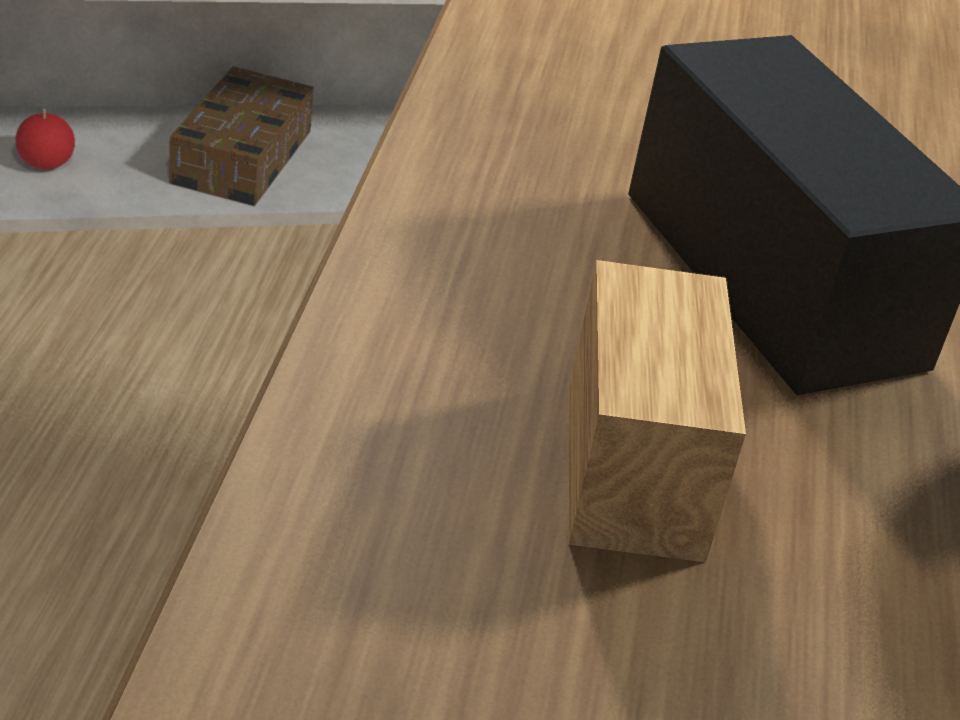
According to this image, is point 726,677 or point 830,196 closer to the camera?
point 726,677

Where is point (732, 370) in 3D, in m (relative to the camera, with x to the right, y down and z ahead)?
(0.050, 0.002, 0.315)

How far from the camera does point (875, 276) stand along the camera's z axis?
0.352m

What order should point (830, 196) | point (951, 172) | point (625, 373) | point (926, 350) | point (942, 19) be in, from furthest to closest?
point (942, 19) → point (951, 172) → point (926, 350) → point (830, 196) → point (625, 373)

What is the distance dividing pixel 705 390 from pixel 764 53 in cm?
12.9

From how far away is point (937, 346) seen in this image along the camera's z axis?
0.376m

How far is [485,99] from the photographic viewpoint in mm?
459

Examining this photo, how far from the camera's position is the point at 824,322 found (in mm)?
354

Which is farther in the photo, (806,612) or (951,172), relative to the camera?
(951,172)

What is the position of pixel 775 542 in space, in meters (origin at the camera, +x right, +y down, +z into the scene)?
(0.061, 0.038, 0.328)

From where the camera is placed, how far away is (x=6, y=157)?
1.692 metres

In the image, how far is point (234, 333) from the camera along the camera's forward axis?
1.534 meters

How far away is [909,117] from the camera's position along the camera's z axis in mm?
485

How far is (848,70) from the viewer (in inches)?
19.88

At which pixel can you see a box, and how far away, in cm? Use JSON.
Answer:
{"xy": [801, 210], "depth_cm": 35.4}

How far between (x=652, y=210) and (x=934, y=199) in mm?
82

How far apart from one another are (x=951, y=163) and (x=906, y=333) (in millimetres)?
117

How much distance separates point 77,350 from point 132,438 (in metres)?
0.134
